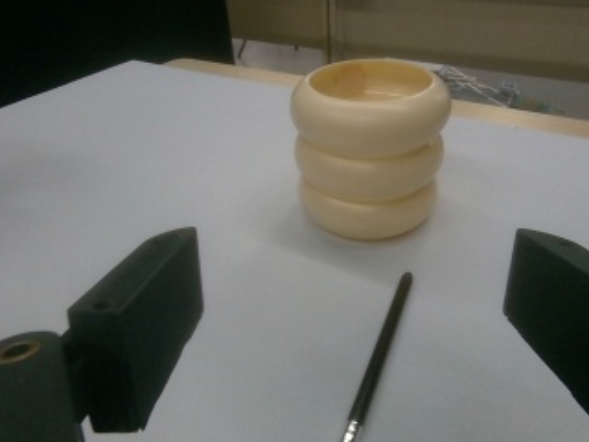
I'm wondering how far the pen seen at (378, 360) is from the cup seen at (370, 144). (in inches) 4.6
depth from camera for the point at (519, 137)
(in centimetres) 38.0
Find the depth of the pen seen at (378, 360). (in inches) 8.1
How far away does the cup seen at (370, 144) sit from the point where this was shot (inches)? 8.9
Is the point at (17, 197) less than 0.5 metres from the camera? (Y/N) Y
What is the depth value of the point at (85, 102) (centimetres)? 53.7
